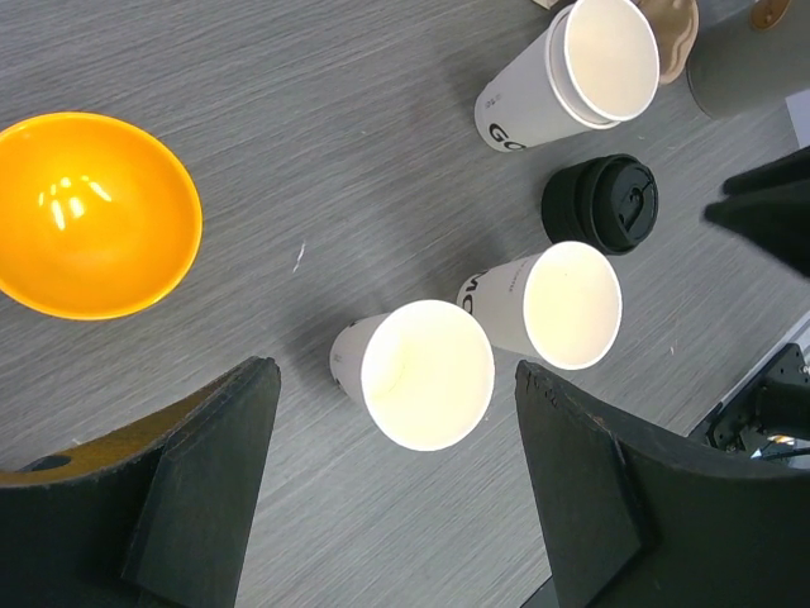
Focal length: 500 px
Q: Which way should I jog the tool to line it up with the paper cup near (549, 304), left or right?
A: right
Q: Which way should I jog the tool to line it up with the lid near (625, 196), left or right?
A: right
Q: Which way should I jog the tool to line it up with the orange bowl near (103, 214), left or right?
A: left
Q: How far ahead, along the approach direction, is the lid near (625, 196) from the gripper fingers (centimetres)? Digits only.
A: 26.3
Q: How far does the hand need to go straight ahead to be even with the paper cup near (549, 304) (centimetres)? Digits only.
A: 16.1
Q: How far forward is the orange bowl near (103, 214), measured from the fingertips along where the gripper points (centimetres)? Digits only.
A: 15.6
